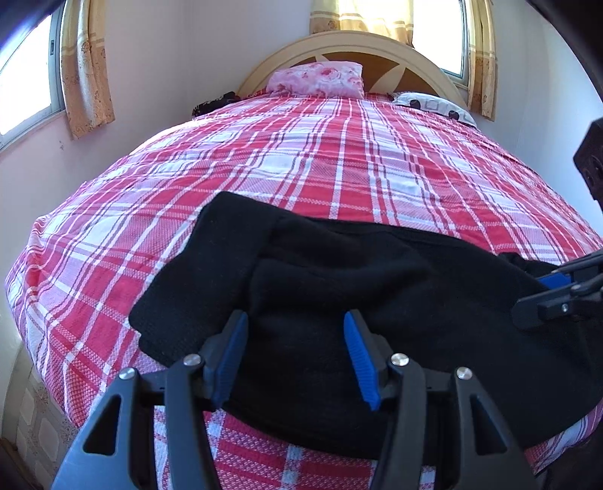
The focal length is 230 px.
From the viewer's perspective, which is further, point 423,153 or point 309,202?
point 423,153

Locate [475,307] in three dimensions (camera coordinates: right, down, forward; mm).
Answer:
(122, 34, 117)

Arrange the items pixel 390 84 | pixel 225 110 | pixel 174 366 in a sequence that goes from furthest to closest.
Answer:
1. pixel 390 84
2. pixel 225 110
3. pixel 174 366

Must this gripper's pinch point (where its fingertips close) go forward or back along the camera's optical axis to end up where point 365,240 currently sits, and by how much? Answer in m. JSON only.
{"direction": "forward", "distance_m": 0.023}

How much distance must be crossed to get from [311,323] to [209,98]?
2.117 meters

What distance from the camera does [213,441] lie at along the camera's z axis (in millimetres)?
82

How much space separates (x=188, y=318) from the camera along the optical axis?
104 mm

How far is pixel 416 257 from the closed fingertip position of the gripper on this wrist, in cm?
8.9

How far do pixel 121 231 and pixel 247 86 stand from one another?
1.838m

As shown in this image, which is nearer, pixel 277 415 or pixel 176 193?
pixel 277 415

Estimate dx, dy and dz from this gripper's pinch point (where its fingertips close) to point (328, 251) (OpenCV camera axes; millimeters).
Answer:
(21, -38, 9)

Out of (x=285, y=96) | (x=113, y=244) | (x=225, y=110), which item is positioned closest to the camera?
(x=113, y=244)

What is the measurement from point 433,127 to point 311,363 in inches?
34.13

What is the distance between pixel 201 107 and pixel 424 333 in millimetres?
1768

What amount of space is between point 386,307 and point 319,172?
0.662 ft

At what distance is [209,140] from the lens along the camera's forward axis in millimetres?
408

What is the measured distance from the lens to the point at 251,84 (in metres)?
1.426

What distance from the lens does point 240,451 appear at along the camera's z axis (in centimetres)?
7.9

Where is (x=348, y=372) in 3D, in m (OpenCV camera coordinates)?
(0.026, 0.054, 0.097)

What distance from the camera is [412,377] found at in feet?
0.202

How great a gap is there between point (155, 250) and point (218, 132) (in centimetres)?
39.9

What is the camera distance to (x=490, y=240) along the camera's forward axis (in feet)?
0.563

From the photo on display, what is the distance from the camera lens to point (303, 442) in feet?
0.264

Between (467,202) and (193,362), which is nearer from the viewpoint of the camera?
(193,362)

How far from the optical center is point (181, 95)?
1.422 m

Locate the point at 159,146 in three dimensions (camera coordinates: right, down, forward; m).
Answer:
(-0.319, -0.262, 0.430)

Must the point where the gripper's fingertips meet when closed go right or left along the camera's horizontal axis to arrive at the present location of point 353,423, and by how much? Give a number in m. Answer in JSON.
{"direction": "right", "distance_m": 0.027}
